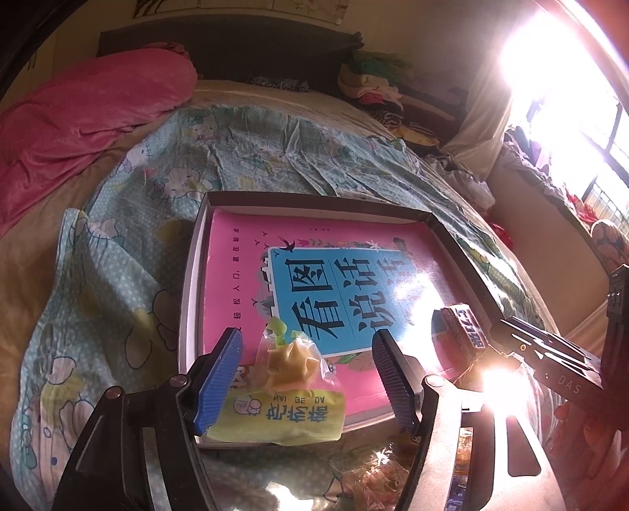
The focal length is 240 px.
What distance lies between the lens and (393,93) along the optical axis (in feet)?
4.10

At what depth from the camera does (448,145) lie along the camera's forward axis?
1373 millimetres

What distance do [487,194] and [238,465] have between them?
1575 mm

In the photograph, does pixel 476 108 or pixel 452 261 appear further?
pixel 476 108

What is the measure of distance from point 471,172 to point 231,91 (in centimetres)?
152.6

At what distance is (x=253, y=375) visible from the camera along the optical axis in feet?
0.47

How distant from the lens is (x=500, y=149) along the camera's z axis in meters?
1.20

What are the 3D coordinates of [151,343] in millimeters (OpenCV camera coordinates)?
(-113, 53, 141)

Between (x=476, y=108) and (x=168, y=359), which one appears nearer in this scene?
(x=168, y=359)

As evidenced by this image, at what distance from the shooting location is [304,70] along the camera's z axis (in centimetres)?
134.9

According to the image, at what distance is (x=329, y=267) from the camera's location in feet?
0.77

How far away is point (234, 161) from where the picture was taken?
34.3cm

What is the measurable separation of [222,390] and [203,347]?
80 millimetres

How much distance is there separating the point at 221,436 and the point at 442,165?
1.71 m

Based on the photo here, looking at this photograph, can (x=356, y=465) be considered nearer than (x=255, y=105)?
Yes

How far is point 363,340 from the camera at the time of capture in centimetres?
18.8

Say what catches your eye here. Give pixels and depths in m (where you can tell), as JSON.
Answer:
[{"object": "bed", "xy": [130, 252]}, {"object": "shallow box", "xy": [193, 275], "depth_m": 0.173}, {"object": "pink book", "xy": [236, 267], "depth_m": 0.208}]

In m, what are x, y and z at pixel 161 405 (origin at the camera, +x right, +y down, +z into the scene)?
(-0.047, 0.043, 0.058)
